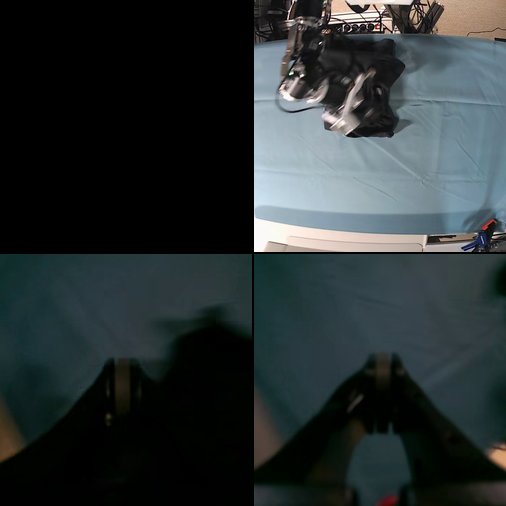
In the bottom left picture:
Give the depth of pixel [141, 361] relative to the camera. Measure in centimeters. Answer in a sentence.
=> Pixel [141, 361] is at a depth of 23.3 centimetres.
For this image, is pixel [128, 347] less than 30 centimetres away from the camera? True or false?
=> true
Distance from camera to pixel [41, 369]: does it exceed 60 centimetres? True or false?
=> false
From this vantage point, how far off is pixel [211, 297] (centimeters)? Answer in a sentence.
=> The camera depth at pixel [211, 297] is 22.3 centimetres.
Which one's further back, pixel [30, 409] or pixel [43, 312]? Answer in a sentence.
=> Between pixel [43, 312] and pixel [30, 409], the one that lies farther from the camera is pixel [43, 312].
